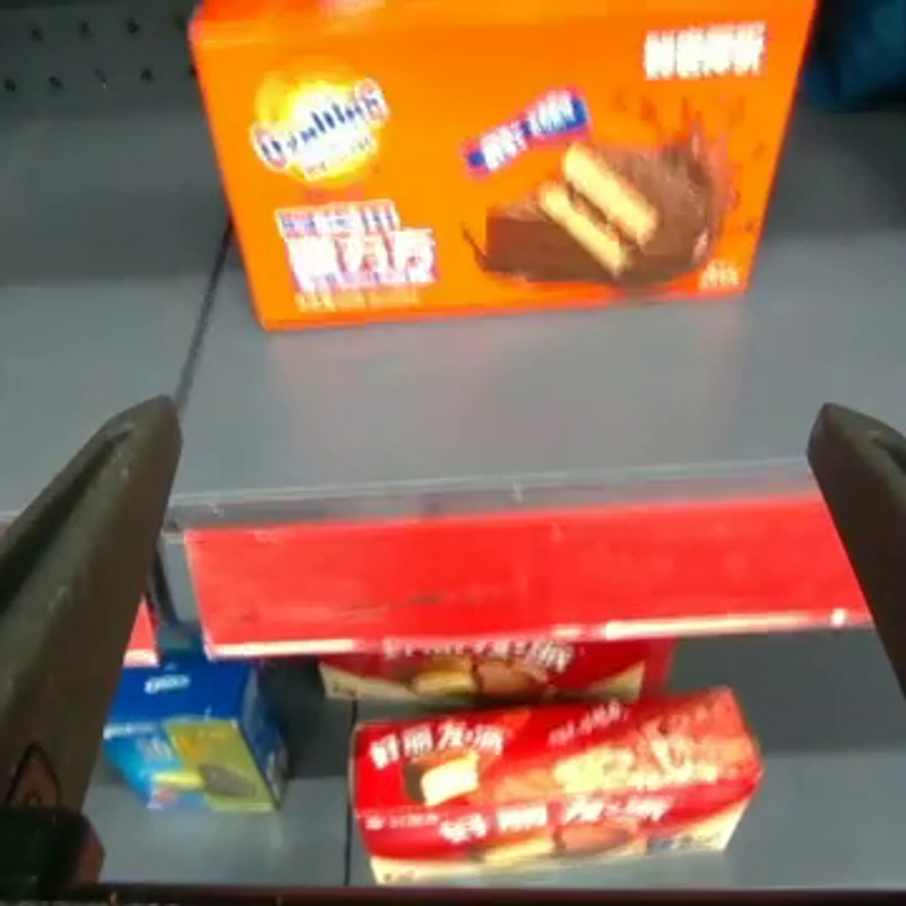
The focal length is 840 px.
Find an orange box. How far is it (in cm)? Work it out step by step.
Pixel: (504, 154)
Opposite edges: (222, 164), (776, 164)
Size in pixels = 776 - 222 = 554 px
True size ~ 18.6 cm
Distance = focal length * true size / size in pixels = 840 * 18.6 / 554 = 28.2 cm
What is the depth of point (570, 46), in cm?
25.8
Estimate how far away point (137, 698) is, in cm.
50.5
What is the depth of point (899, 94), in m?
0.406
